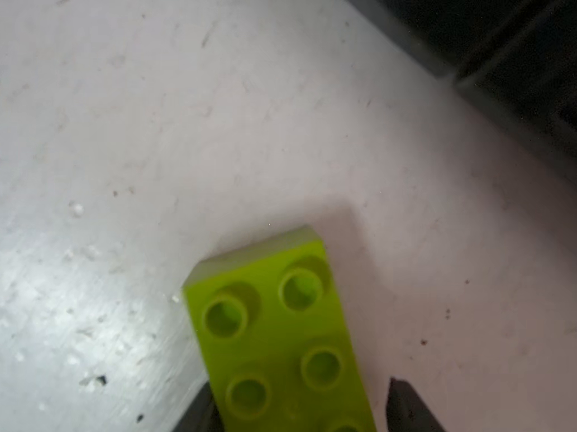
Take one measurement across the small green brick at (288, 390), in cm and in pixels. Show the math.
Real size ≈ 3.1 cm
Edge pixels: (219, 411), (358, 371)
Apparent size = √((358 − 219)² + (411 − 371)²) = 145 px
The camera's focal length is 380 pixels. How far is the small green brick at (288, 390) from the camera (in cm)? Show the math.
Distance from the camera = focal length × real size / apparent size = 380 × 3.1 / 145 = 8.1 cm
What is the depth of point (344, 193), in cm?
10.0
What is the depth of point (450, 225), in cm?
10.4
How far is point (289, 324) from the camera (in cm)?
8.1
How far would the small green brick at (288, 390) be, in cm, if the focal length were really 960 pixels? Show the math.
Distance from the camera = focal length × real size / apparent size = 960 × 3.1 / 145 = 20.5 cm
